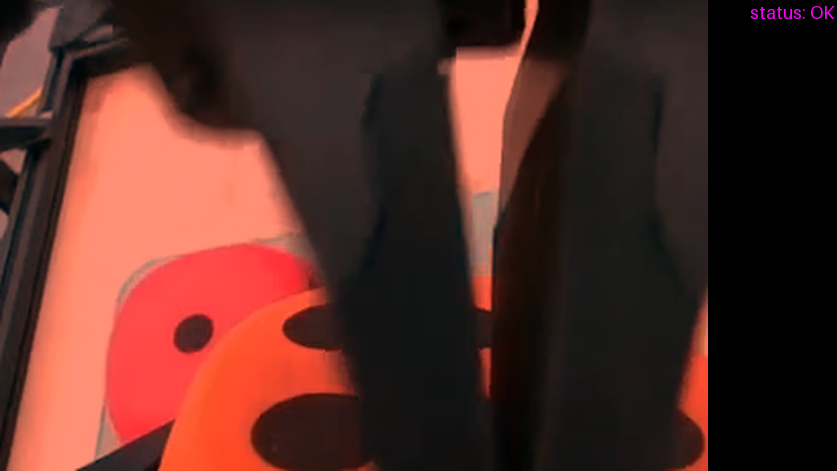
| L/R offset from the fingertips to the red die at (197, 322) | 85 mm to the left |
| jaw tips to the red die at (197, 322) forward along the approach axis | 137 mm |
